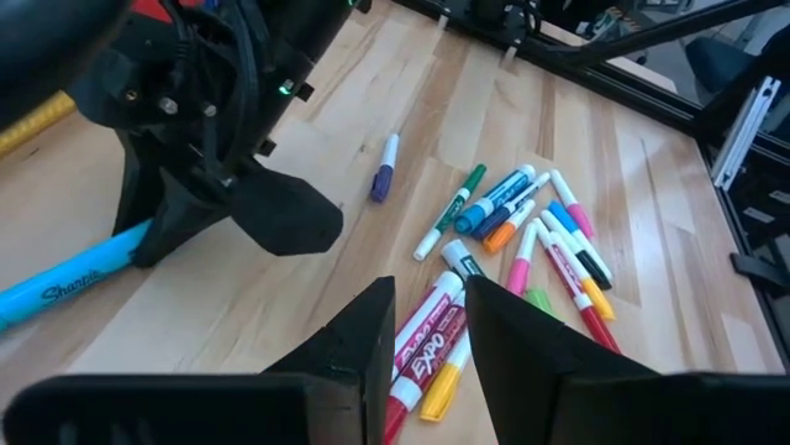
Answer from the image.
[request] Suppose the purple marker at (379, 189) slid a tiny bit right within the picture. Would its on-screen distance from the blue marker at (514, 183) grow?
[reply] No.
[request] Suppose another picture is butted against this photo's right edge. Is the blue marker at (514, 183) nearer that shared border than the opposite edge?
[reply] Yes.
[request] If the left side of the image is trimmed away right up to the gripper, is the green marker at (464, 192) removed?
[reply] No.
